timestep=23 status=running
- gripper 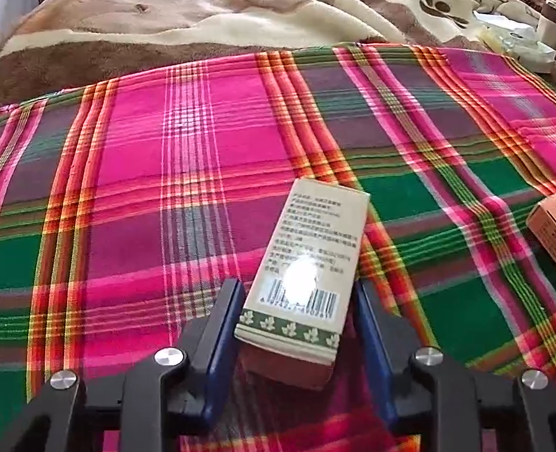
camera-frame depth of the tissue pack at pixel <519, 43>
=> 0.436 m
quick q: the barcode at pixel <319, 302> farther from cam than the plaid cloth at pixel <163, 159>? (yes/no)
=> no
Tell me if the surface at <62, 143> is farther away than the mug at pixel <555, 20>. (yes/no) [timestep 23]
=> no
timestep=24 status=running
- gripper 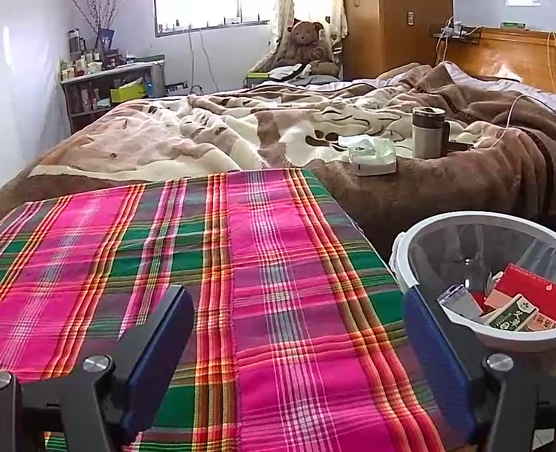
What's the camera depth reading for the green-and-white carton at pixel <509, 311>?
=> 0.290 m
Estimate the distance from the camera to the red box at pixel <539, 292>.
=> 0.314 m
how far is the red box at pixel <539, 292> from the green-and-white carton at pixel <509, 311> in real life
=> 0.065 m
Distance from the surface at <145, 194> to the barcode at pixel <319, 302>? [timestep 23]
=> 0.115 m
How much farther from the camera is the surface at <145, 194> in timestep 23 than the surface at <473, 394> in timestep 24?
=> 0.112 m
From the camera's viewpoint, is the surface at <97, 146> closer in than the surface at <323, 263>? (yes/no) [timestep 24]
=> no
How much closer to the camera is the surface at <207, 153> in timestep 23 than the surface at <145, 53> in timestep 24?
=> 2.277 m
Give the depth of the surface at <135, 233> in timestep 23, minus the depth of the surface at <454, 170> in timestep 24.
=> -0.583 m
